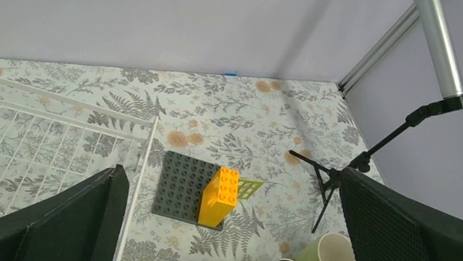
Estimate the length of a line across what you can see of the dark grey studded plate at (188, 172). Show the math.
Physical span ≈ 12.3 cm
Edges: (186, 222), (201, 160)
Span in pixels = √((201 − 186)² + (222 − 160)²) = 64 px
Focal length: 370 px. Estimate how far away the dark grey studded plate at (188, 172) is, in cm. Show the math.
Distance from the camera = focal length × physical span / span in pixels = 370 × 12.3 / 64 = 71.1 cm
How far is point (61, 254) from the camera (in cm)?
9.4
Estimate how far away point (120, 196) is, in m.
0.14
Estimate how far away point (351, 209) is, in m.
0.13
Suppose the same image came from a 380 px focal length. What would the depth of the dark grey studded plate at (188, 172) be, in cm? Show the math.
Distance from the camera = focal length × physical span / span in pixels = 380 × 12.3 / 64 = 73.0 cm
